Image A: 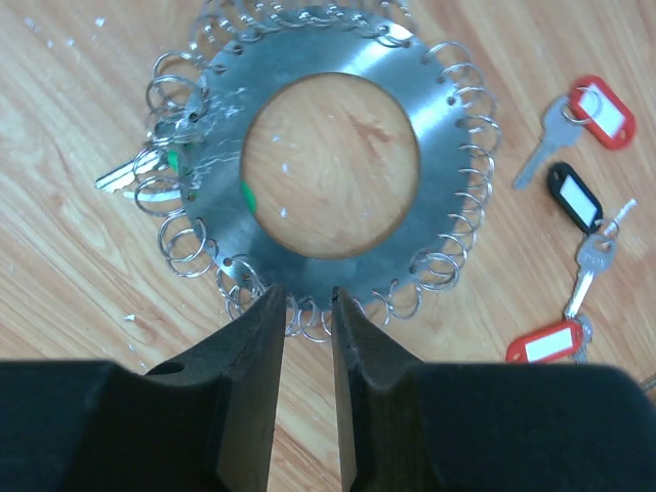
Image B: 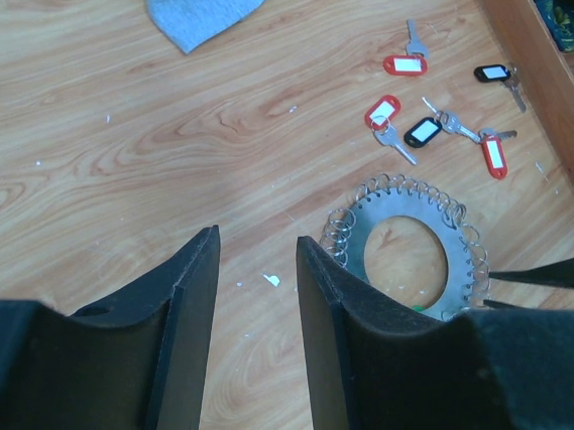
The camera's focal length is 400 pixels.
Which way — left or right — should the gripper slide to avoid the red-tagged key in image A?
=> Left.
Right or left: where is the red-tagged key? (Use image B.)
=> Right.
